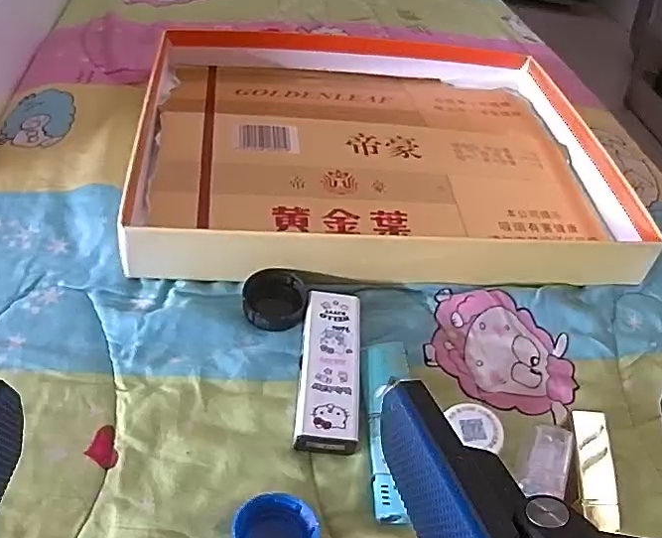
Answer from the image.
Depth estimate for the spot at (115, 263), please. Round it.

0.29m.

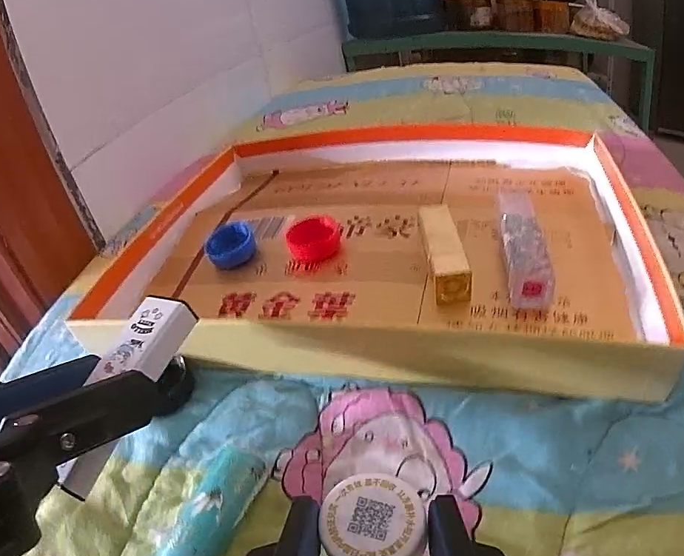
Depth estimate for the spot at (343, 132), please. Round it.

0.35m.

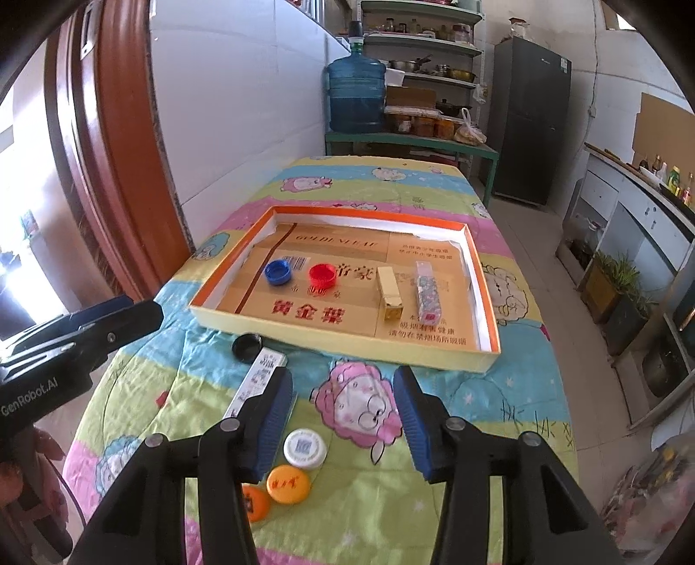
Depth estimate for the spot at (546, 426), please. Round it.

0.17m.

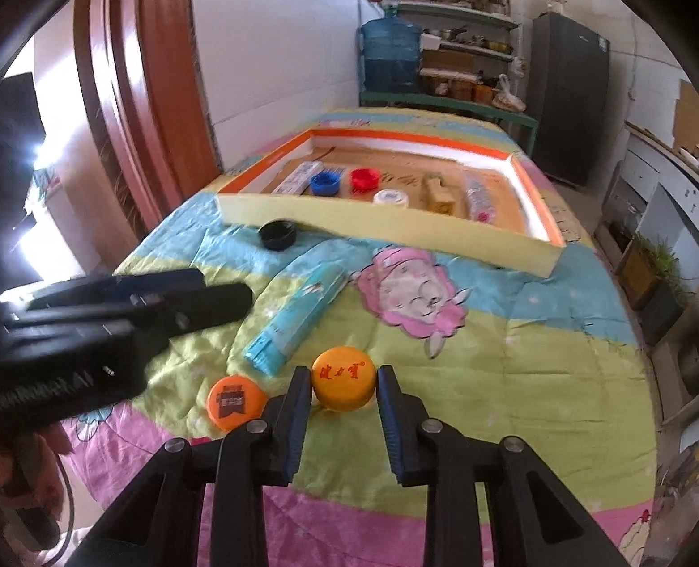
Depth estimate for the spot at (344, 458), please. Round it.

0.10m.

